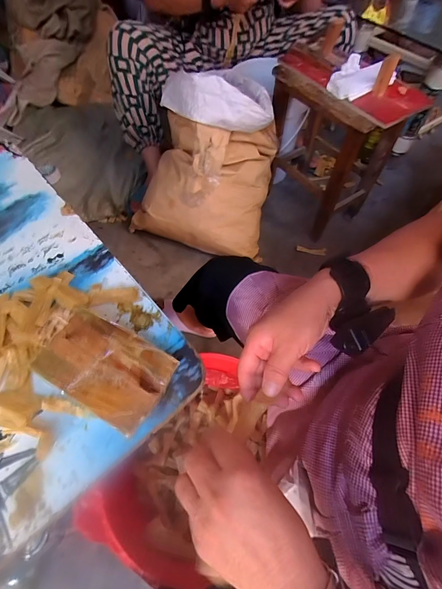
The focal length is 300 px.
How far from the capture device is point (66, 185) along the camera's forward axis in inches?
47.75

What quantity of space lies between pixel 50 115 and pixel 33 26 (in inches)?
16.90

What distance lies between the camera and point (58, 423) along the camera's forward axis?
0.313 meters

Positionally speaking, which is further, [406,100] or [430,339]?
[406,100]

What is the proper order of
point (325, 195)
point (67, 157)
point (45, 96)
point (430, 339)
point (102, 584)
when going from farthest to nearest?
point (45, 96) > point (67, 157) > point (325, 195) > point (102, 584) > point (430, 339)

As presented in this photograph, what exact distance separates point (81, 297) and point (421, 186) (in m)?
1.295

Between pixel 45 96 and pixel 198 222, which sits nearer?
pixel 198 222

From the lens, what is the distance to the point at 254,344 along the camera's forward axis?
29.7cm

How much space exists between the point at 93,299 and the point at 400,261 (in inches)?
14.22

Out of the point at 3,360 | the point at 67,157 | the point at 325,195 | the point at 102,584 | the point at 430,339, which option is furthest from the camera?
the point at 67,157

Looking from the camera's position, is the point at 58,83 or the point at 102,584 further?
the point at 58,83

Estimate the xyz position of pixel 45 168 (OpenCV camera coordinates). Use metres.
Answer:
(-0.684, -0.492, 1.162)

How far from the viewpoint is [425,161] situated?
118.6 cm

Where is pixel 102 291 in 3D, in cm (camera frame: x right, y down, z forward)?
(-15.5, -0.4, 38.9)

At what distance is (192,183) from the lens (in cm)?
88.3

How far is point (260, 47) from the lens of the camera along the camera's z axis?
3.335 ft

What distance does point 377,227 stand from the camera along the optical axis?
1.129 meters

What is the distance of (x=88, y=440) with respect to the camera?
304 millimetres

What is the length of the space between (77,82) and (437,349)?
67.68 inches

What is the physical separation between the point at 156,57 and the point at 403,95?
2.358 ft

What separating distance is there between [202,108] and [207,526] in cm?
85.4

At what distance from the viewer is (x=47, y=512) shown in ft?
0.907

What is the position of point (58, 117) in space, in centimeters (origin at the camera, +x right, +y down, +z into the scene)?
(-69.5, -75.9, 127.8)
